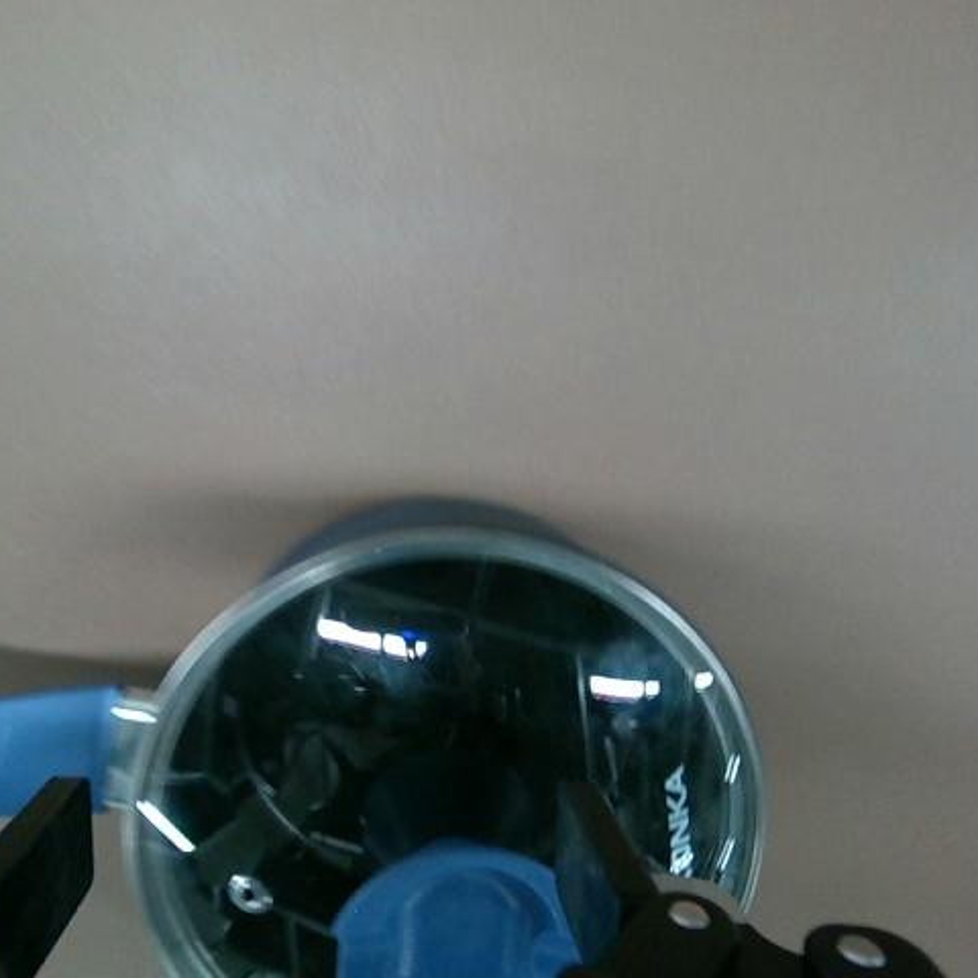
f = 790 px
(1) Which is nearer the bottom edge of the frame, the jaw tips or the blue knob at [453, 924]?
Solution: The blue knob at [453, 924].
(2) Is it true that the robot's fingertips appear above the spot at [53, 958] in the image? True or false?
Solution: True.
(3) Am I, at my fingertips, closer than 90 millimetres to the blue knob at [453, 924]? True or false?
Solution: True.
